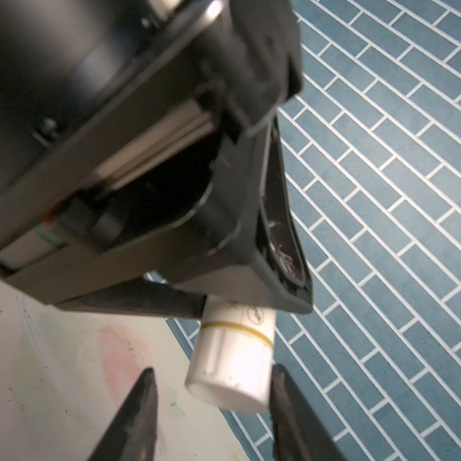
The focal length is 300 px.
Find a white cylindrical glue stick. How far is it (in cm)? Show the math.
Location: (229, 374)
Endpoints: (194, 347), (271, 363)
Size in pixels = sqrt((271 - 194)^2 + (363 - 347)^2) = 79 px
Real size: about 2.3 cm
Distance from the camera = focal length * real size / size in pixels = 300 * 2.3 / 79 = 8.7 cm
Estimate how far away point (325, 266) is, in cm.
56.1
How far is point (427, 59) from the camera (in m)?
0.560
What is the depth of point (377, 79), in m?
0.584
